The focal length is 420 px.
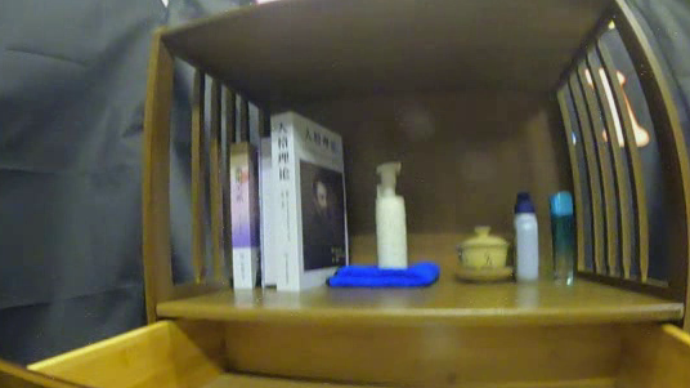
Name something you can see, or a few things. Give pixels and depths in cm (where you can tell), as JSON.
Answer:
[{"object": "countertop", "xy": [554, 300]}, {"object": "small lidded cup", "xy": [484, 253], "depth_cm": 56.4}, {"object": "top shelf", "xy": [393, 25], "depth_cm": 50.2}, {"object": "white pump bottle", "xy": [390, 218], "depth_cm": 63.2}, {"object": "folded blue cloth", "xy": [385, 273], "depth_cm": 56.7}]

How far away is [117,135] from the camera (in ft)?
3.68

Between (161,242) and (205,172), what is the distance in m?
0.18

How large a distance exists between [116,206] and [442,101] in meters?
0.88

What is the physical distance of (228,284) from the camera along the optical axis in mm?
582

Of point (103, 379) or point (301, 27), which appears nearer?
point (103, 379)

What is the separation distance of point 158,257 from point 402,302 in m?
0.27

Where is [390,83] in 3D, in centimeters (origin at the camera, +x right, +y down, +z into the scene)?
(8.4, -22.6, 72.2)

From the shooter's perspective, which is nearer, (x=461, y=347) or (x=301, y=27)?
(x=461, y=347)

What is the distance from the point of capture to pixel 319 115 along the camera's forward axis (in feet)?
2.67

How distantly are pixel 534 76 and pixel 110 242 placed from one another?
1066 millimetres

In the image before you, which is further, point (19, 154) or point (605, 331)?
point (19, 154)

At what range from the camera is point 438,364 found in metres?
0.43

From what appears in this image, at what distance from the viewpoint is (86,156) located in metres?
1.00

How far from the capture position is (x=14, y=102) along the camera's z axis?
2.649 ft

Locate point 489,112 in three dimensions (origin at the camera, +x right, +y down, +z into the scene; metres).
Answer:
(0.264, -0.181, 0.736)

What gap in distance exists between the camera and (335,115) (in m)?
0.81

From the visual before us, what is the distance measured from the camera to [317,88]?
28.86 inches
